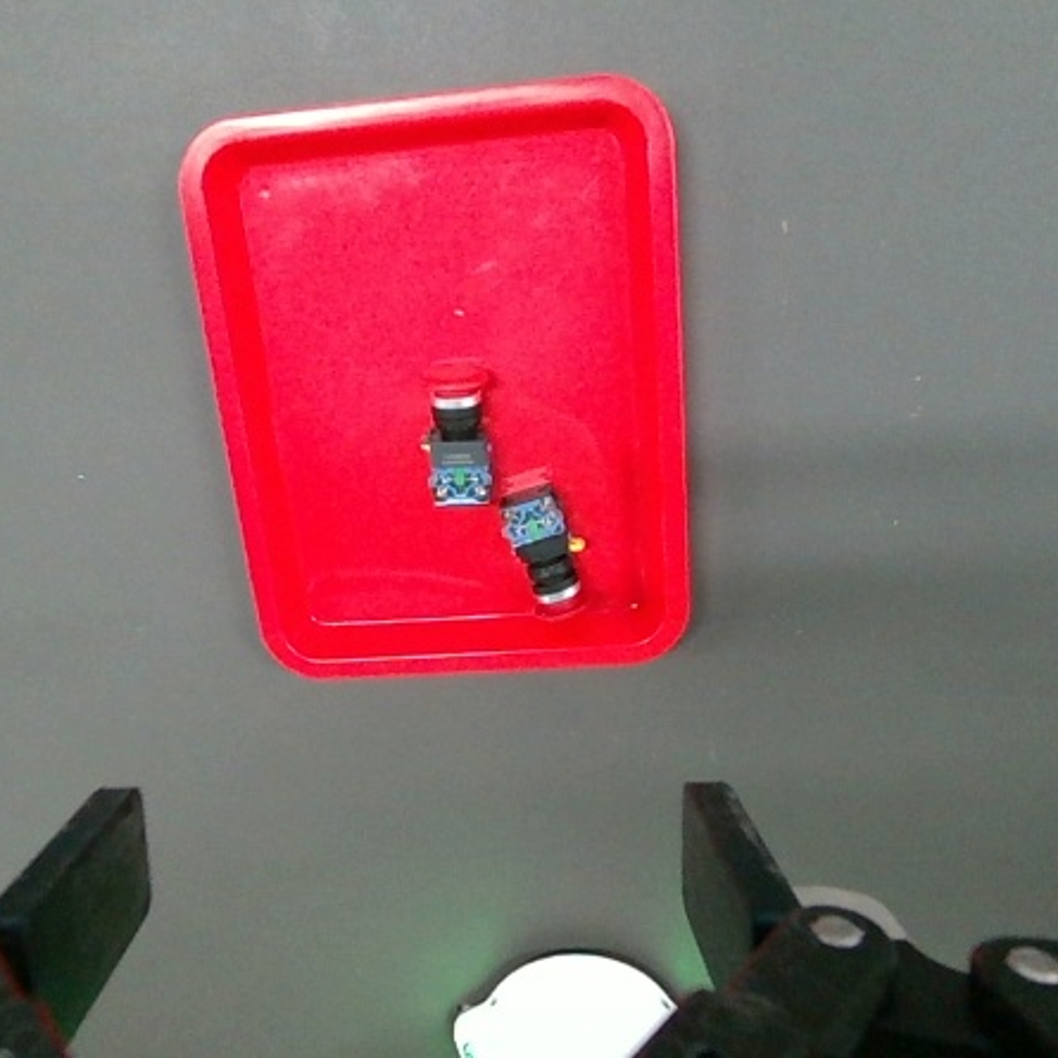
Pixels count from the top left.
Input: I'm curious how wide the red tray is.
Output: The red tray: about 26.7 centimeters.
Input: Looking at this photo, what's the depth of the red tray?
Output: About 52.6 centimeters from the camera.
